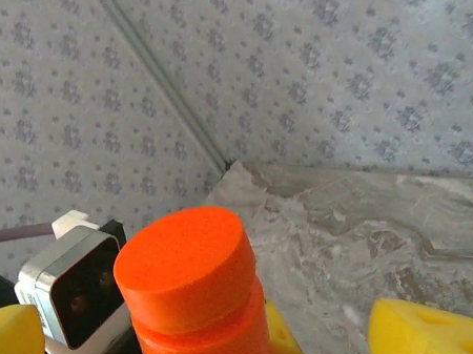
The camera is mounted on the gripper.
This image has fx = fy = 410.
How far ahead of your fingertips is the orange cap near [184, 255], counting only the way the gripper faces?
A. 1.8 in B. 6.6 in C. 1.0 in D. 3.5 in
A
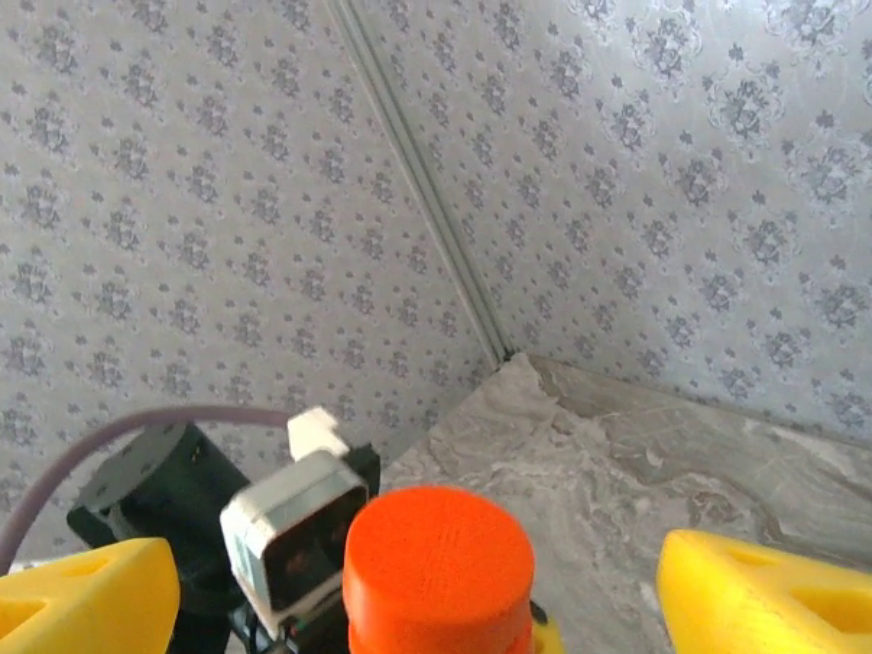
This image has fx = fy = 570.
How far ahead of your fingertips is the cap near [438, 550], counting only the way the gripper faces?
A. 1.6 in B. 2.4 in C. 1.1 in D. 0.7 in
A
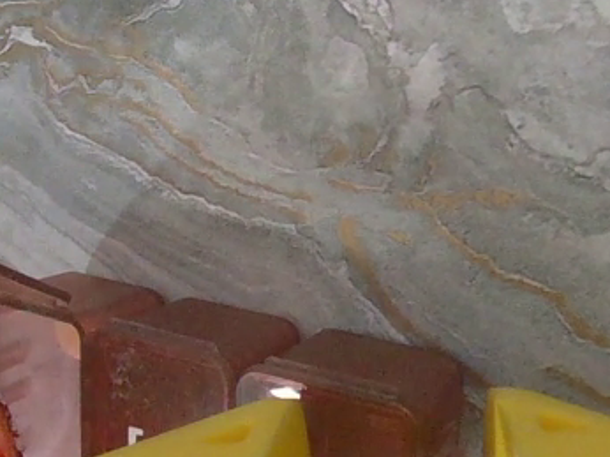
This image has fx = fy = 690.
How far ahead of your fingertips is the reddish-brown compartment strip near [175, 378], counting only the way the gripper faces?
0.4 in
